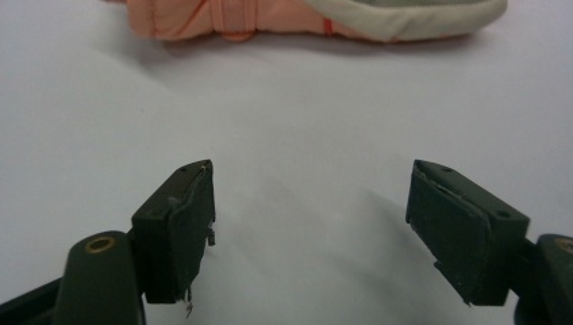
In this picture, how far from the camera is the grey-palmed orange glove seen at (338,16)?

15.2 centimetres.

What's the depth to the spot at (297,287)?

11.1 centimetres.

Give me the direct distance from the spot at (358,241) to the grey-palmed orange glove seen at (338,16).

11.3 centimetres.

